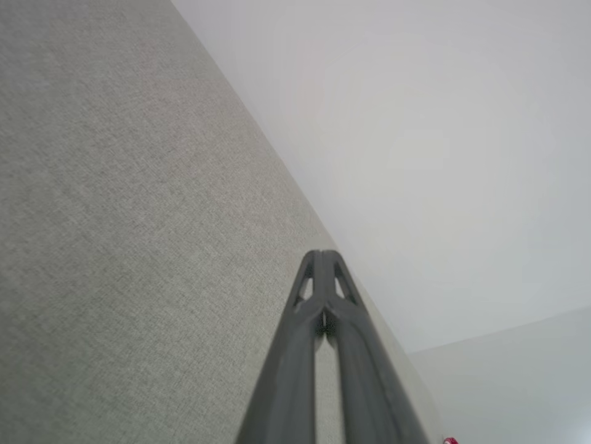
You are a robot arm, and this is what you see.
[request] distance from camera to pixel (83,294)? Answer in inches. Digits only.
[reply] 6.1
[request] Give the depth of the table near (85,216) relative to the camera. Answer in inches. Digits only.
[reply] 6.6
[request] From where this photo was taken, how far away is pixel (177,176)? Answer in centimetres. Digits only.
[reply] 23.2
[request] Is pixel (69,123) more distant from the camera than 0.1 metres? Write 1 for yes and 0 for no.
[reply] 1
